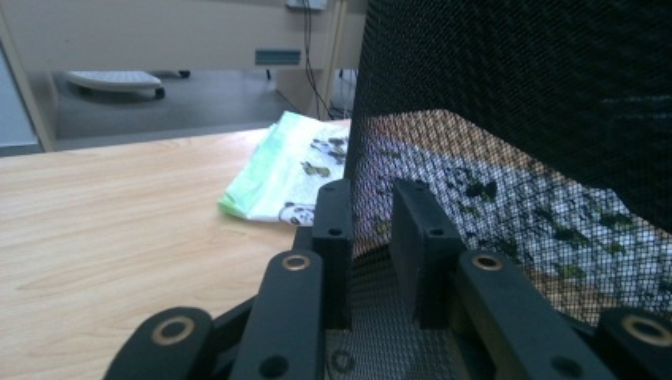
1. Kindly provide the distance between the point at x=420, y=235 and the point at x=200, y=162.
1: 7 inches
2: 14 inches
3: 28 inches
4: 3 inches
2
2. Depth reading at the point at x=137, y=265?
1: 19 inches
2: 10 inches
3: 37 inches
2
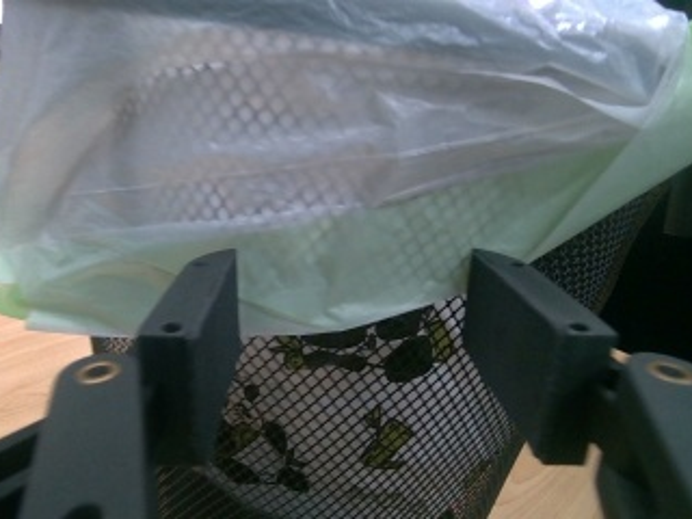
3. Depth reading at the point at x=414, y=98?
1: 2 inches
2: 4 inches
2
